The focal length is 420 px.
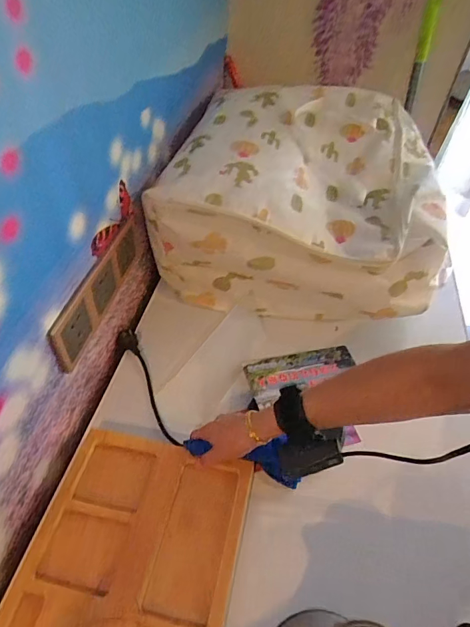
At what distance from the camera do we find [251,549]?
1.740ft

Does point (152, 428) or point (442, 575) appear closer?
point (442, 575)

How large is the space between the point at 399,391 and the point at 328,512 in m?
0.239

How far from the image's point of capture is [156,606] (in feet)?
1.467

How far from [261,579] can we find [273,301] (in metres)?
0.432

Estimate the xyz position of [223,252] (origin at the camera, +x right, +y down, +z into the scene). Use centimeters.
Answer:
(-1.9, -9.9, 68.0)

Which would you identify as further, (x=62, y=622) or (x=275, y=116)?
(x=275, y=116)

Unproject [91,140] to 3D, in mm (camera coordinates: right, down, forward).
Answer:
(-173, -208, 503)

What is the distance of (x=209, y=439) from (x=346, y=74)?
3.411 ft

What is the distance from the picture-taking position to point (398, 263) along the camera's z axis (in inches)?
26.26

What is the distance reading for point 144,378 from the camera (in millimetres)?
678

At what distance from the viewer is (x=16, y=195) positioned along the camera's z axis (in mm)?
402

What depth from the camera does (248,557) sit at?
52.4cm

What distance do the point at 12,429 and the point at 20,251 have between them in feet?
0.647

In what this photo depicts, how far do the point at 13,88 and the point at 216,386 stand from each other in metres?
0.472

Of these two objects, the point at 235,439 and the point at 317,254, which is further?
the point at 317,254

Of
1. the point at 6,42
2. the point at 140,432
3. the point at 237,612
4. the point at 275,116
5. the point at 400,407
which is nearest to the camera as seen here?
the point at 6,42

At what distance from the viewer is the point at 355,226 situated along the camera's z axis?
0.713 m

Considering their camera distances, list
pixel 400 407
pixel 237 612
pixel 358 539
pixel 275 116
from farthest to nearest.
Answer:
pixel 275 116 > pixel 358 539 > pixel 237 612 > pixel 400 407

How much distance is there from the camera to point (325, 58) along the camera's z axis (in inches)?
41.22

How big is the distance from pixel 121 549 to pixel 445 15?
3.731 ft

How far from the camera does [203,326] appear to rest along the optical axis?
2.515 feet

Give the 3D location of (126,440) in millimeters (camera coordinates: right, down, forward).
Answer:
(-149, 175, 573)
